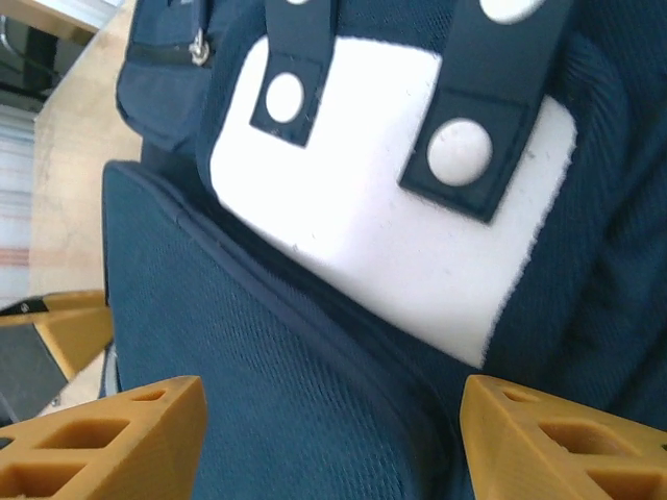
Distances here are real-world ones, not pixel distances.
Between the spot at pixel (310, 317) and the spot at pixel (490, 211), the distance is 5.4 cm.
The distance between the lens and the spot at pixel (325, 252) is 11.5 cm.
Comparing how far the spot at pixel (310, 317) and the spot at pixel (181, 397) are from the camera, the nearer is the spot at pixel (181, 397).
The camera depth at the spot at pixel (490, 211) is 8.8 cm.
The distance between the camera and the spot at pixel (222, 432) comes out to 13.4 cm.
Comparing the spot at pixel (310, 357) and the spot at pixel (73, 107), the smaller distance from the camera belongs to the spot at pixel (310, 357).
